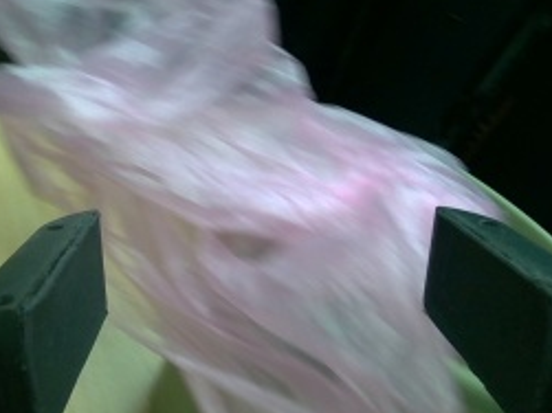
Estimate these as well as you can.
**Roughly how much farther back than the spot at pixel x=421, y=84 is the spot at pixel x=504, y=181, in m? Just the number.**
0.25

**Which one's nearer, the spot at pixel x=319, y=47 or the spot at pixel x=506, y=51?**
spot at pixel x=319, y=47

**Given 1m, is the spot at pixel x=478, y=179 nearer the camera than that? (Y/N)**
N

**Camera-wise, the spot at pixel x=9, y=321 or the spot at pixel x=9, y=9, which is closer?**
spot at pixel x=9, y=321

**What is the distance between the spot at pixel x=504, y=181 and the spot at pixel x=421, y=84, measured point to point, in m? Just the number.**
0.54

